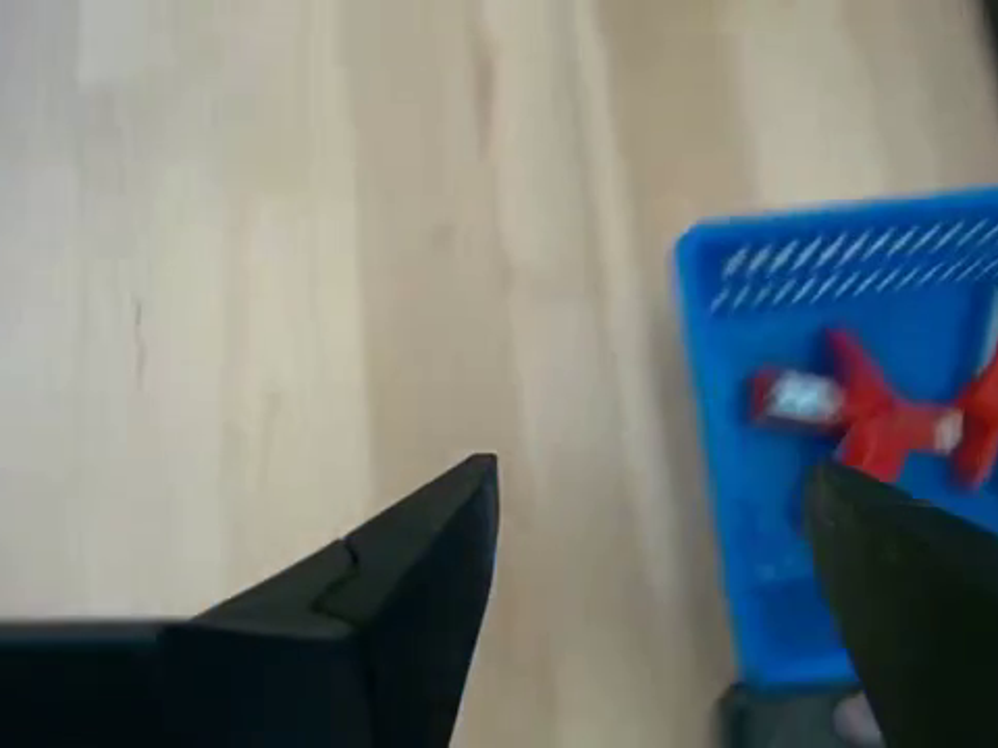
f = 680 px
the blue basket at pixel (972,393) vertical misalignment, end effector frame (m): down: 0.026
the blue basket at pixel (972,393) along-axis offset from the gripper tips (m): 0.106
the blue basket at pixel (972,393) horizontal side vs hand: right
